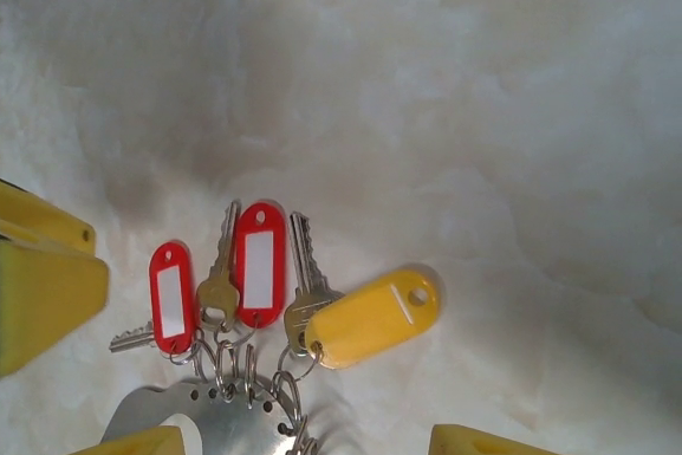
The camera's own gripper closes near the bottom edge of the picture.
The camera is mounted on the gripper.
How far should the end effector advance along its axis to be level with the brass key near (218, 296), in millimetres? Format: JSON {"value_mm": 99}
How far is the yellow-headed key near (396, 307) from my fingertips, in millimetres? Format: JSON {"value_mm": 70}
How far does the camera sit from the silver key near (142, 337), in millimetres? Format: JSON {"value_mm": 212}
Which way should I jog the tool to line it up with the brass key near (218, 296), left or right? Format: JSON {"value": "left"}
How far across, left or right, is the silver key near (142, 337) from the jaws, in millimetres? Format: JSON Count right as positive. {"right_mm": -74}
